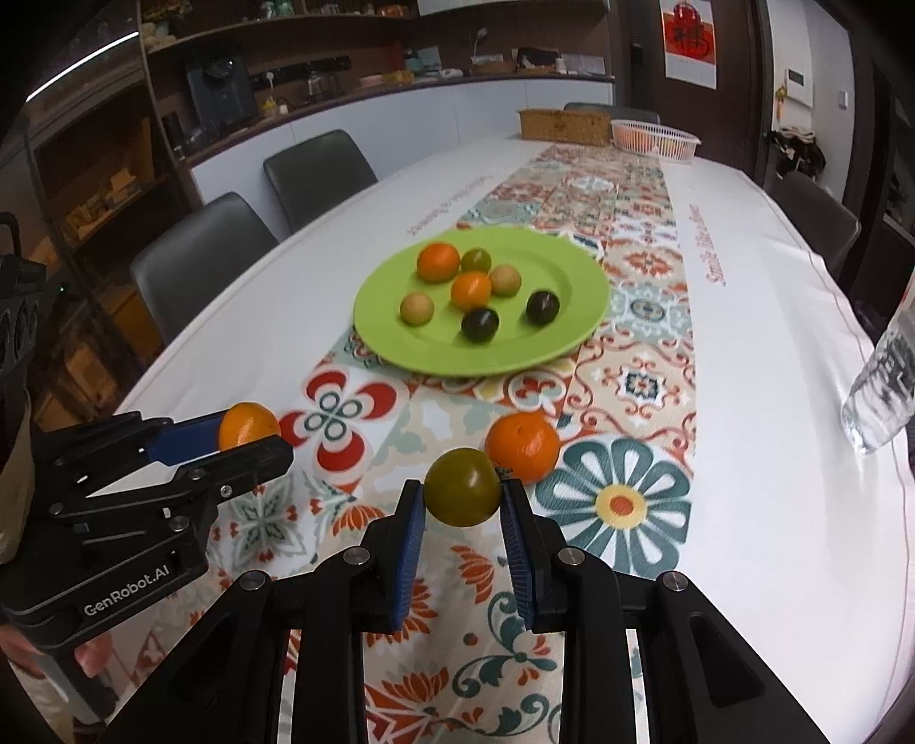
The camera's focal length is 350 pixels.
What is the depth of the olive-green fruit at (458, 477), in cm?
11.8
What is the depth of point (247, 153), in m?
0.717
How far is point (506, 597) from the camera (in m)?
0.151
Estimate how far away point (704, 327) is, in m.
0.251
